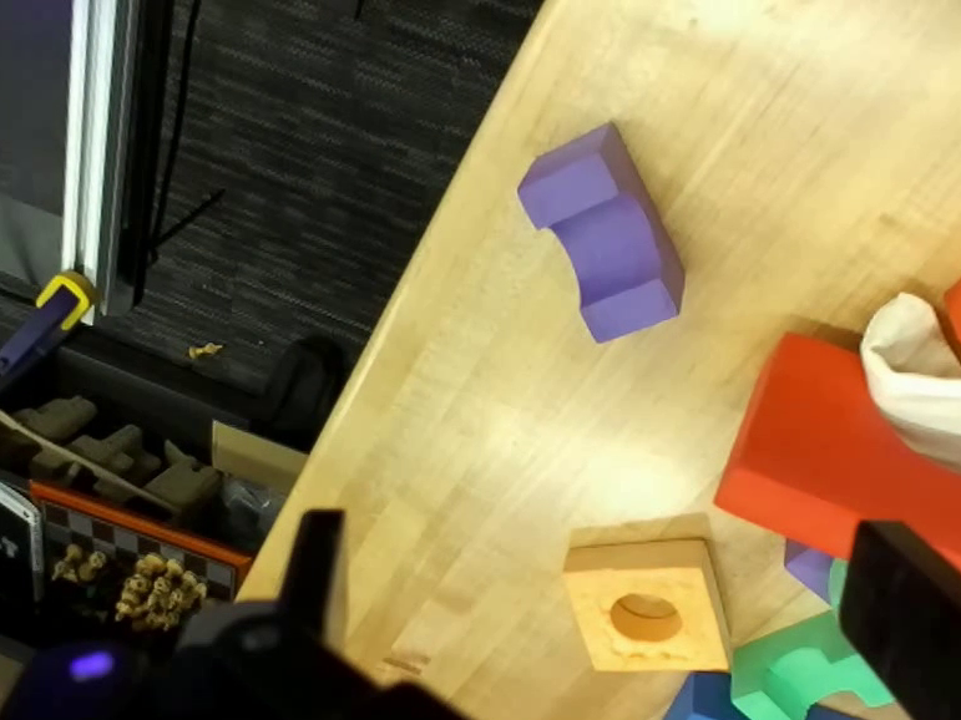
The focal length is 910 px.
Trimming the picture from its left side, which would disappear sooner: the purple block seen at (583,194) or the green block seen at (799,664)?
the purple block
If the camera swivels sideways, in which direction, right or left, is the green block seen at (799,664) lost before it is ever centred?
left
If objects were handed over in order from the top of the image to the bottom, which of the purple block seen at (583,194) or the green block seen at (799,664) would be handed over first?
the purple block
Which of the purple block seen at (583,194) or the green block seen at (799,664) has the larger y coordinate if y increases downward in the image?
the green block
